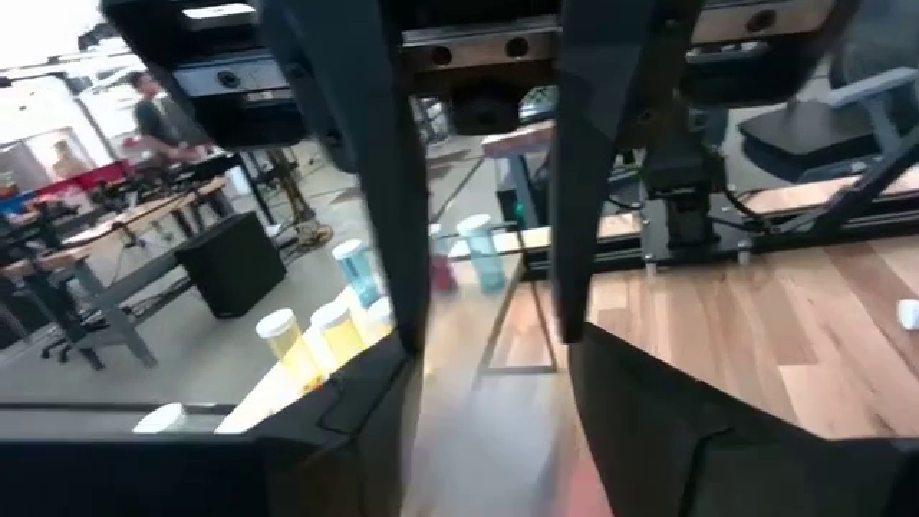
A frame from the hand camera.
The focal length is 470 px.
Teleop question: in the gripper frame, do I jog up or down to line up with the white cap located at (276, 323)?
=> down
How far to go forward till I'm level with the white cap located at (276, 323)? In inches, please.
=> ~7.9 in
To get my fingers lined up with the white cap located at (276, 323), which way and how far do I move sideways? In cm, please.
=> left 14.4 cm
